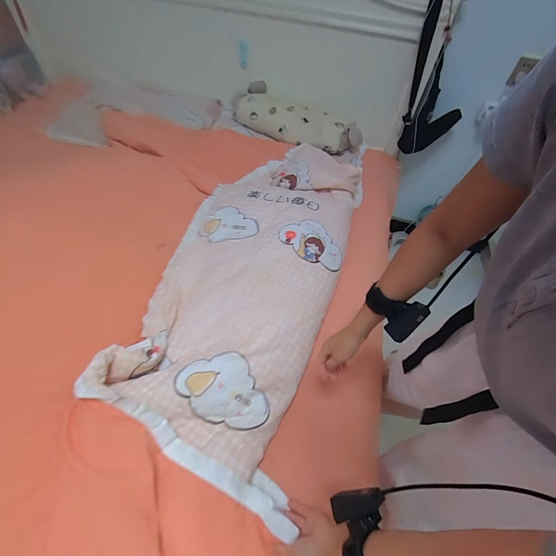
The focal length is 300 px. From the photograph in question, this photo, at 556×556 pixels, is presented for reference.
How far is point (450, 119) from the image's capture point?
120.9cm

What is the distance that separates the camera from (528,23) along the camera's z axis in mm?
1000

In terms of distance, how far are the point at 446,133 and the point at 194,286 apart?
118.9 centimetres

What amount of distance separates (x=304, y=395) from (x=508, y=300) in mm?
575

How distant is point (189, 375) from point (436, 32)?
4.186 feet

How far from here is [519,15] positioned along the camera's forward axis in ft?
3.21

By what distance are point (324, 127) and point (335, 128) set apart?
4.6 centimetres

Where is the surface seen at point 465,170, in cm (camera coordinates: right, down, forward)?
(86.8, -49.8, 140.3)

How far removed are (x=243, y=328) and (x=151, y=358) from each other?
217 mm

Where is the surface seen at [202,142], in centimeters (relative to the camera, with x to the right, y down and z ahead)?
(-33.6, -60.5, 135.1)

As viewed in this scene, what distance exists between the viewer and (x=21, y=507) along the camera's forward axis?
48.0cm

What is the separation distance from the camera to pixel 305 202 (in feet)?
3.36

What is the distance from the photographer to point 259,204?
1.03 metres

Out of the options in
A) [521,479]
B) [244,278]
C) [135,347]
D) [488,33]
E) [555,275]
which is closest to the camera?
[555,275]

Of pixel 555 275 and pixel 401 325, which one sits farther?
pixel 401 325

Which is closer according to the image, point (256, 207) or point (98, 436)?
point (98, 436)

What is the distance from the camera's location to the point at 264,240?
923 mm

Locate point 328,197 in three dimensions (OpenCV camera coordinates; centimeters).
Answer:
(18.4, -29.6, 111.3)

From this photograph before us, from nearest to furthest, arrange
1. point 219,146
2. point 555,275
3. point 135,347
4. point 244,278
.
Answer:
point 555,275
point 135,347
point 244,278
point 219,146

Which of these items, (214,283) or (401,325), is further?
(214,283)

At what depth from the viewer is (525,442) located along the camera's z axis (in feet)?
1.18

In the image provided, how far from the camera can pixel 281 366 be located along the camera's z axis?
0.70 metres

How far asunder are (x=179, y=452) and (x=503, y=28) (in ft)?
5.10
